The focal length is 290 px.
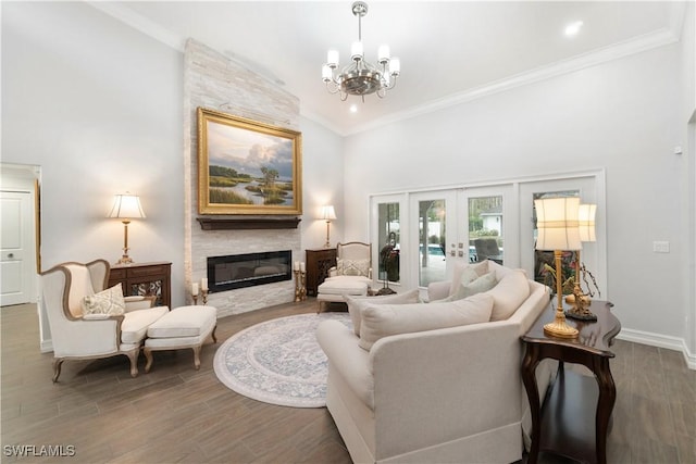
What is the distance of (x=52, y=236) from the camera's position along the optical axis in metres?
3.47

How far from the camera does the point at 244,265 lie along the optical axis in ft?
16.6

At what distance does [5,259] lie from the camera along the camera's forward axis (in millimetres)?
5125

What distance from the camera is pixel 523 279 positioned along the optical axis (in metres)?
2.32

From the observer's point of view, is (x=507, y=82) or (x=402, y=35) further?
(x=507, y=82)

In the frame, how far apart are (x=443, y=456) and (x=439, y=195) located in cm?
434

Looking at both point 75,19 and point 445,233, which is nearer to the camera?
point 75,19

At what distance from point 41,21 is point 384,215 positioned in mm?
5543

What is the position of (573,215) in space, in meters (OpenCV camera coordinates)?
(1.31, -0.09, 1.70)

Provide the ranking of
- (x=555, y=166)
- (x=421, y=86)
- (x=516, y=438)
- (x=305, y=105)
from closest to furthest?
(x=516, y=438), (x=555, y=166), (x=421, y=86), (x=305, y=105)

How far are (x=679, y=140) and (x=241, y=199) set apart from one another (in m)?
5.68

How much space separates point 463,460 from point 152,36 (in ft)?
19.2

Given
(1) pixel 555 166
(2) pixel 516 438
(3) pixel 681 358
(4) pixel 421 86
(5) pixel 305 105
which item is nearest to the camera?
(2) pixel 516 438

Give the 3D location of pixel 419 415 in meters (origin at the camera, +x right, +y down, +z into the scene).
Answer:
(0.37, 0.95, 1.52)

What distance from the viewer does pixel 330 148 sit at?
6.60m

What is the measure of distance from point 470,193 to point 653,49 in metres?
2.56

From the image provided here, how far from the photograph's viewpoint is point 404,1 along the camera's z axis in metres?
3.17

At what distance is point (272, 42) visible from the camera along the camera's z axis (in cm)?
415

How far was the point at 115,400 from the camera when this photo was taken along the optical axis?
96.0 inches

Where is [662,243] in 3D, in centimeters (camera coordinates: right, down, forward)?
(356, 14, 332)

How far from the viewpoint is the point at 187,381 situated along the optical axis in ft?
8.92

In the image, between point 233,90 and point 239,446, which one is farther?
point 233,90

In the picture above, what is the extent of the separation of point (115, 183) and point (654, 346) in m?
6.93
